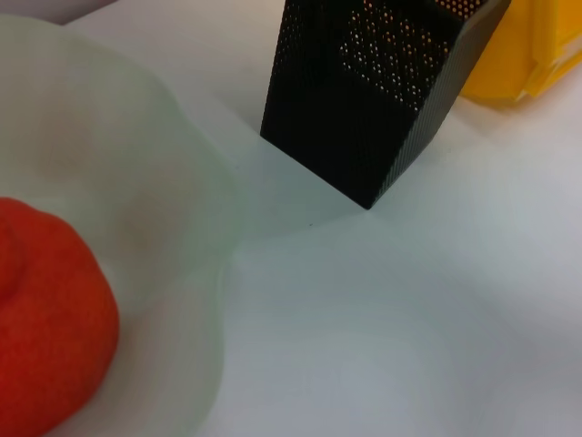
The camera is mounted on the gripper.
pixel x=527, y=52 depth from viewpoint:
277 millimeters.
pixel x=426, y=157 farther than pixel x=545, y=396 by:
67 millimeters.
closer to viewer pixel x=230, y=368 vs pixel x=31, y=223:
Pixel x=31, y=223.
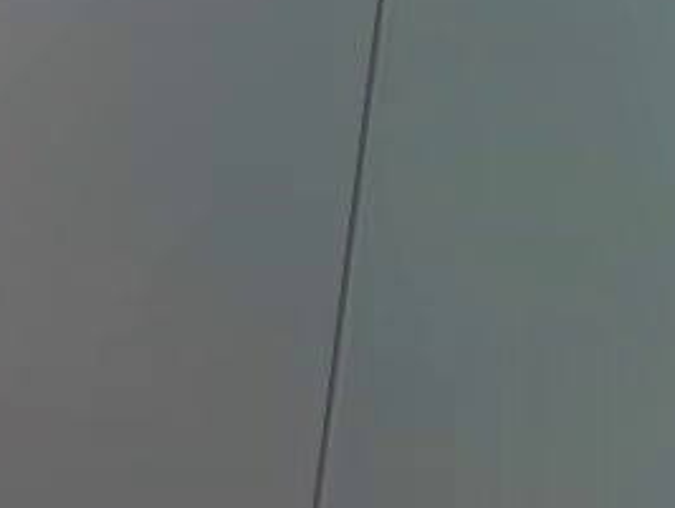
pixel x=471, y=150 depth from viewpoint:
639 millimeters.
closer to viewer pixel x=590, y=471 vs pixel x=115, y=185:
Pixel x=115, y=185.
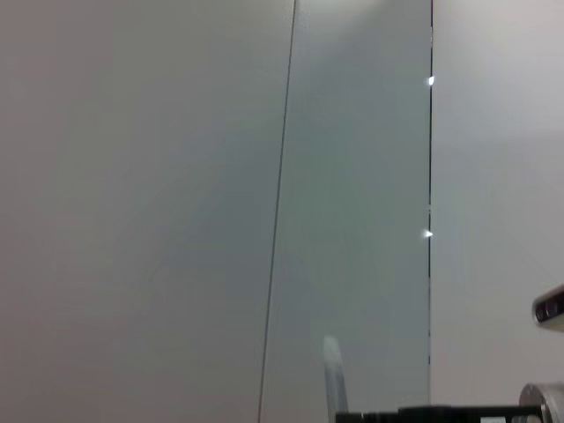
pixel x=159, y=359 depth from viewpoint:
469 millimeters.
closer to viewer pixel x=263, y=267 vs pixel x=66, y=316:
Pixel x=66, y=316.
